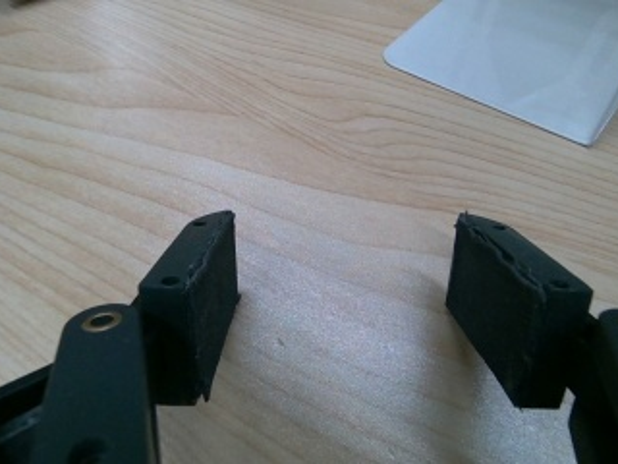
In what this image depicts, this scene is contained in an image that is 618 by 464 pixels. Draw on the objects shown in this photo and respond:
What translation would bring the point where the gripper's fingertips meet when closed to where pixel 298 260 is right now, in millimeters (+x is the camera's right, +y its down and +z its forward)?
(-12, 1, 2)

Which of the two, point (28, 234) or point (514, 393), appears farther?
point (28, 234)

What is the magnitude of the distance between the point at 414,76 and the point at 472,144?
40 millimetres

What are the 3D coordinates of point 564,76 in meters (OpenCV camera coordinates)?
(0.101, -0.061, 0.164)

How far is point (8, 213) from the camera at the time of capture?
4.83 inches

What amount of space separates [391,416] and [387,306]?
26 millimetres

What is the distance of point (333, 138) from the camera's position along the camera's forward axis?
143 mm

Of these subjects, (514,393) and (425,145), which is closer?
(514,393)

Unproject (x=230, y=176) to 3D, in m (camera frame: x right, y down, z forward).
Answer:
(-0.025, -0.017, 0.132)

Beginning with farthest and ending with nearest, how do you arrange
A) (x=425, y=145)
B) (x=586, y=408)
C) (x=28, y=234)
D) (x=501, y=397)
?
1. (x=425, y=145)
2. (x=28, y=234)
3. (x=501, y=397)
4. (x=586, y=408)

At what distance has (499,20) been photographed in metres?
0.187

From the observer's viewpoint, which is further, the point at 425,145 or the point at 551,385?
the point at 425,145

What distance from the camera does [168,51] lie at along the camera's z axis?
6.78 inches

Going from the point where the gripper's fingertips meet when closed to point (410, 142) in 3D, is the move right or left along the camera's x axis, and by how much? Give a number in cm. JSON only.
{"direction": "right", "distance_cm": 2.5}

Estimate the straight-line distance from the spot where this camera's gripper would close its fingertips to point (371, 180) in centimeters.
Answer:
3.1

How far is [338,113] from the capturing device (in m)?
0.150

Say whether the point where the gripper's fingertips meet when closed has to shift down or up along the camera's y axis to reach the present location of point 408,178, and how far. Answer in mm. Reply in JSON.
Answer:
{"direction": "up", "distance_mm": 23}

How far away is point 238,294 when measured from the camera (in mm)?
110

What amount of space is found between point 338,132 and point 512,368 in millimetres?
96

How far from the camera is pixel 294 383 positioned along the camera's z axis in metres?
0.096

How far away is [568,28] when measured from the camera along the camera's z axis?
18.4cm

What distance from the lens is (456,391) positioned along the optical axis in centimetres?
9.5

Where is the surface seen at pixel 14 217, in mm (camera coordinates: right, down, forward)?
(-86, -4, 122)

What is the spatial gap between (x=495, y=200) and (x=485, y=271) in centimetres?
5.6

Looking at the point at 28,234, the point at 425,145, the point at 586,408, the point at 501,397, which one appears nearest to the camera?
the point at 586,408

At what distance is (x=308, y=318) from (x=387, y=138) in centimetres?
7.1

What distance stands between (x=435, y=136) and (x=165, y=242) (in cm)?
9.5
